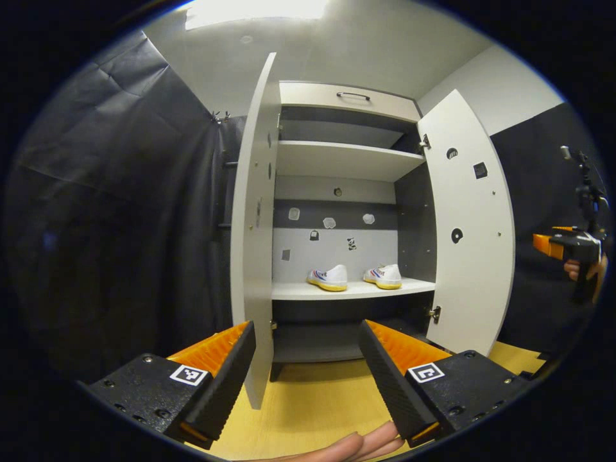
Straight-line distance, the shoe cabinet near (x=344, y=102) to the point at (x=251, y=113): 0.436 metres.
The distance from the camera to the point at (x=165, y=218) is 0.653 metres.
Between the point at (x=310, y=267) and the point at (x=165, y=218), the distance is 0.593 metres.
